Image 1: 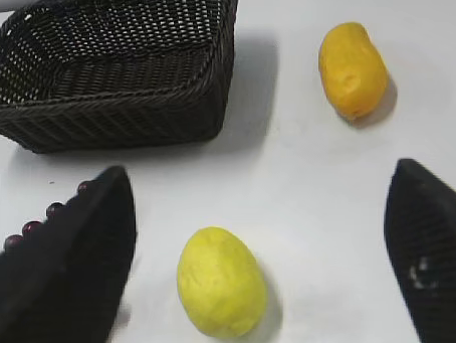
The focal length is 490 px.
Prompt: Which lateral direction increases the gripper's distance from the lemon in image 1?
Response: Left

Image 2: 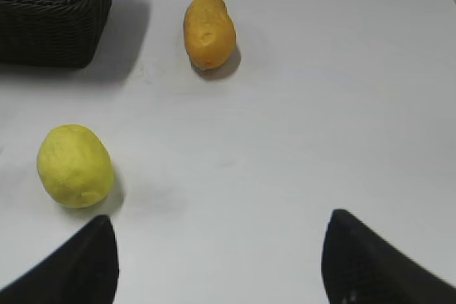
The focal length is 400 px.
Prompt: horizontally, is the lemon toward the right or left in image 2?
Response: Left

